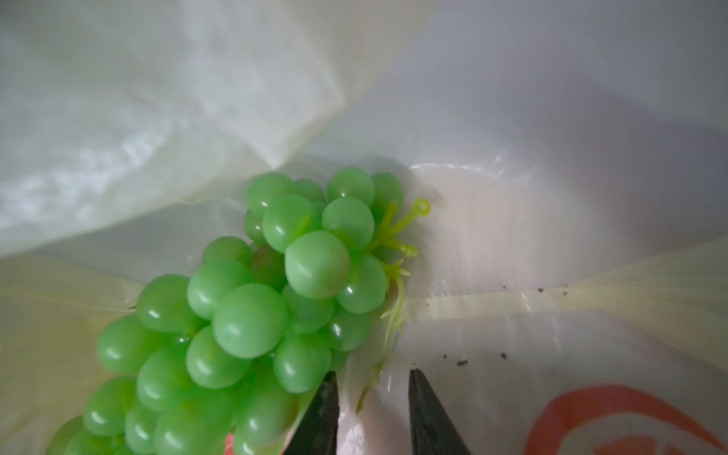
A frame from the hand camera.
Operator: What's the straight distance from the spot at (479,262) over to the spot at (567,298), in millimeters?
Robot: 35 mm
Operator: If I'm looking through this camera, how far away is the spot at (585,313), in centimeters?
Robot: 10.0 cm
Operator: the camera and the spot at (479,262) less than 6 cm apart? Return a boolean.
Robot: false
